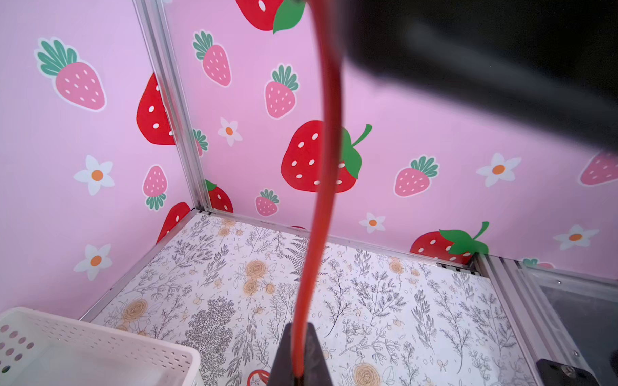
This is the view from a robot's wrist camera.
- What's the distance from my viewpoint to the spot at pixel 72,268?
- 14.3 inches
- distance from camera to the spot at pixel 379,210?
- 21.1 inches
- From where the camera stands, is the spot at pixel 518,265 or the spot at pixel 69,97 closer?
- The spot at pixel 69,97
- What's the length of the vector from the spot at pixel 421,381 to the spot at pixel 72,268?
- 23.1 inches
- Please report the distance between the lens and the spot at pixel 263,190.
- 23.3 inches
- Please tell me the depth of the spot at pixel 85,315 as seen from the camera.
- 15.1 inches
